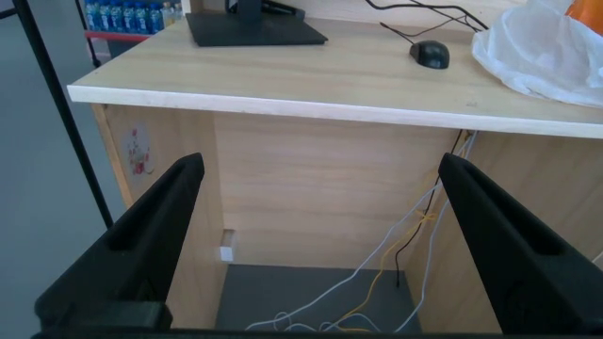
The mouse is fixed in place; which horizontal direction should the bottle be shifted to reach it?
1. right
2. left
1
Given the location of the bottle at (120, 24), what camera-frame translation (left/right, up/down, forward/back) would bring the bag at (539, 50) to it?
1. right 1337mm, then up 673mm, then forward 1281mm
2. right 1337mm, then down 673mm, then forward 1281mm
3. left 1337mm, then up 673mm, then forward 1281mm
4. left 1337mm, then down 673mm, then forward 1281mm
3
Does the bottle have to move farther from or closer to the camera to get to the mouse?
1. farther
2. closer
2
is the mouse more than 140mm across
1. No
2. Yes
1
